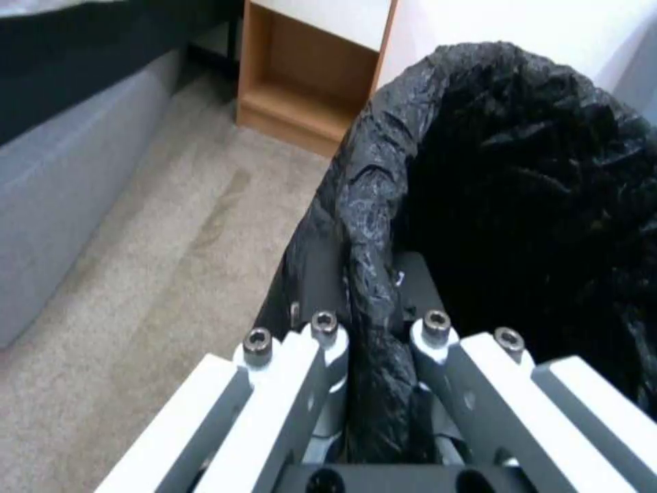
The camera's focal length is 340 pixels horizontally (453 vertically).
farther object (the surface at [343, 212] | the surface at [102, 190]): The surface at [102, 190].
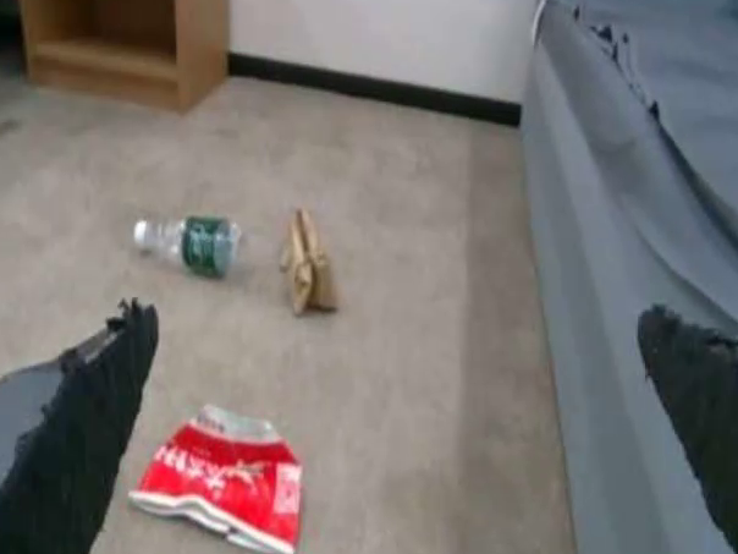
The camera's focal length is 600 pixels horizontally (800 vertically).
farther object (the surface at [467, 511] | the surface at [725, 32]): The surface at [725, 32].
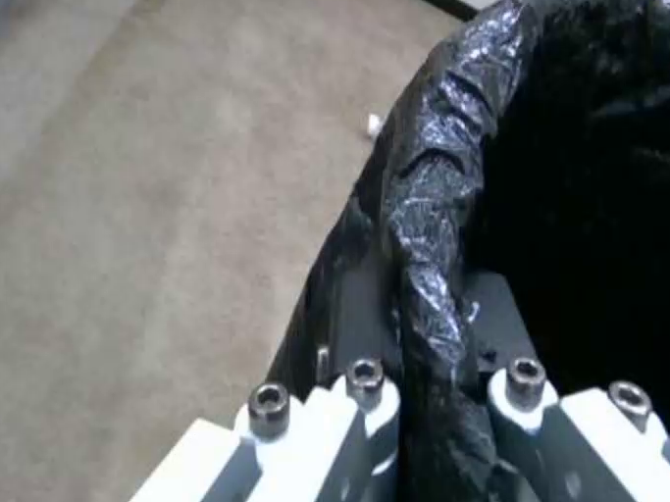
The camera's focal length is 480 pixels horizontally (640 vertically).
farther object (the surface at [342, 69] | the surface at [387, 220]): The surface at [342, 69].
